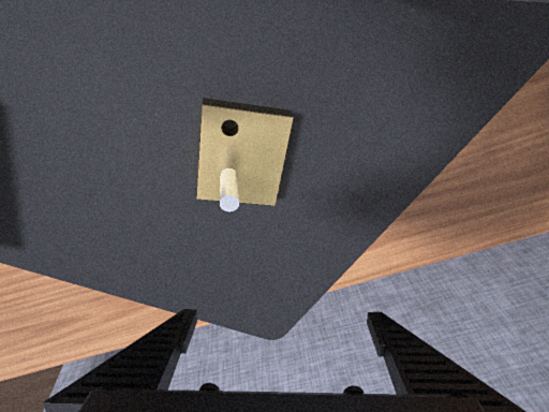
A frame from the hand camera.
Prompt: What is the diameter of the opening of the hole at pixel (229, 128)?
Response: around 1 cm

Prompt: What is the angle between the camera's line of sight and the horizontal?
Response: around 56 degrees

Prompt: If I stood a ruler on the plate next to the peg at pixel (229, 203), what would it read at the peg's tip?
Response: around 4 cm

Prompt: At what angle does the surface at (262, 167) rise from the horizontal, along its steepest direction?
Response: around 0 degrees

